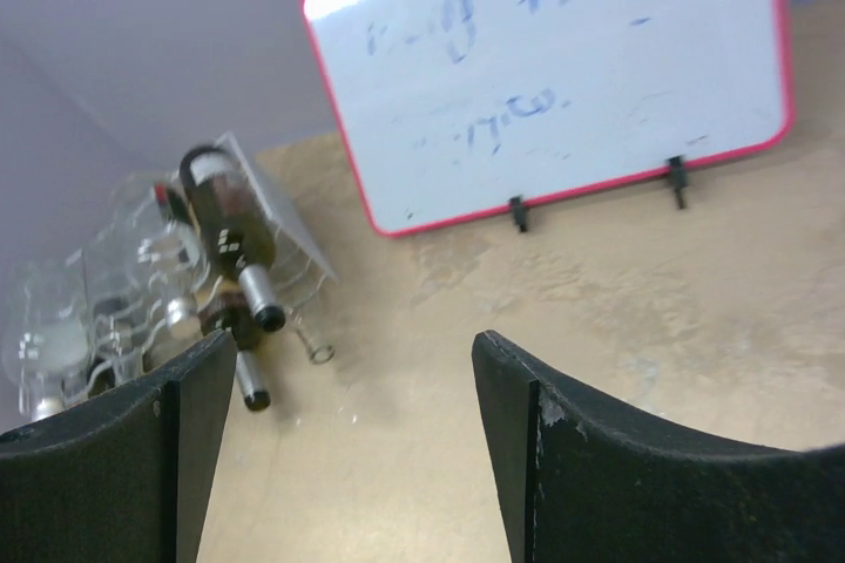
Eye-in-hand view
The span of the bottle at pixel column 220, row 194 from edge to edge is 6.8 centimetres.
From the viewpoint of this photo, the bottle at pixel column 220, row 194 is 55.0 centimetres away.
